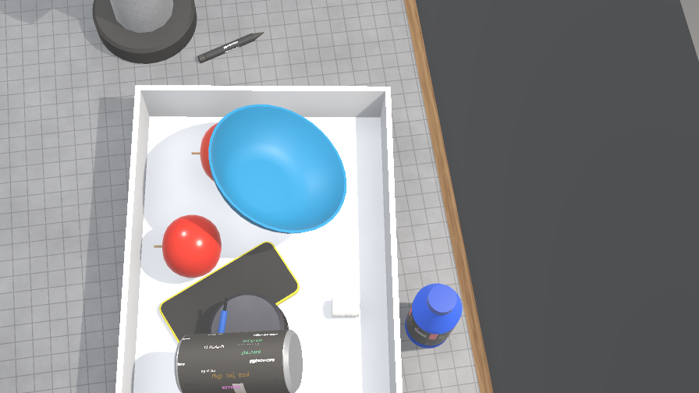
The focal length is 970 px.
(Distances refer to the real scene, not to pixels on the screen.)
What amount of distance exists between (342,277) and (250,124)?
0.687 ft

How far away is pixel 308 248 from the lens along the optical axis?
1151 mm

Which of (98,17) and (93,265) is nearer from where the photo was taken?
(93,265)

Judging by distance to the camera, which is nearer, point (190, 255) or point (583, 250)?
point (190, 255)

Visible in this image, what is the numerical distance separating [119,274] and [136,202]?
0.307 ft

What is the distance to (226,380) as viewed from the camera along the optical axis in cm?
98.7

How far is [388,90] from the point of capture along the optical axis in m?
1.150

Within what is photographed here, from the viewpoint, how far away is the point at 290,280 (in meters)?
1.127

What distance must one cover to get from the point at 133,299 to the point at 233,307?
4.50 inches

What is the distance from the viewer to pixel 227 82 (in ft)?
4.023

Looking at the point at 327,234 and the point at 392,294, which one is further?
the point at 327,234

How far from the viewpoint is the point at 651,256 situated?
3.416 feet

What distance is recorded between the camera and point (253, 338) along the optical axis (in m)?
0.995

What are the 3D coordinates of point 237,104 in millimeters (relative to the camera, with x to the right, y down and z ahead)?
(-135, -112, 1173)

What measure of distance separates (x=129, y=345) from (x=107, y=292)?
9.5 cm

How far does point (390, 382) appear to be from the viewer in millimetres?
1090

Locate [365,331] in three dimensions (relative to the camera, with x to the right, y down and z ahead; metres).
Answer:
(0.018, 0.156, 1.118)
